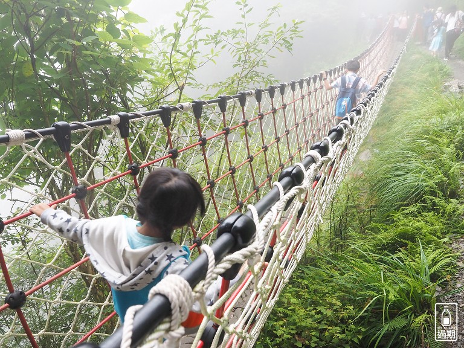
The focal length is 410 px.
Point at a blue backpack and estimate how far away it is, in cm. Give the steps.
Pixel: (345, 97)
Edge pixels: (340, 116), (357, 77)
Span in pixels = √((357 - 340)² + (116 - 77)²) = 43 px
Physical span ≈ 40.2 cm
Depth = focal length × physical span / span in pixels = 410 × 40.2 / 43 = 383.3 cm
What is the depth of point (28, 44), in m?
1.72
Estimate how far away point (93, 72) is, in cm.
187.3
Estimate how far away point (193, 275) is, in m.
0.71
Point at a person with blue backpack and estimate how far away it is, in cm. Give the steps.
Pixel: (349, 88)
Edge pixels: (335, 115), (360, 65)
Span in pixels = √((360 - 335)² + (115 - 65)²) = 56 px
Physical span ≈ 52.3 cm
Depth = focal length × physical span / span in pixels = 410 × 52.3 / 56 = 382.9 cm
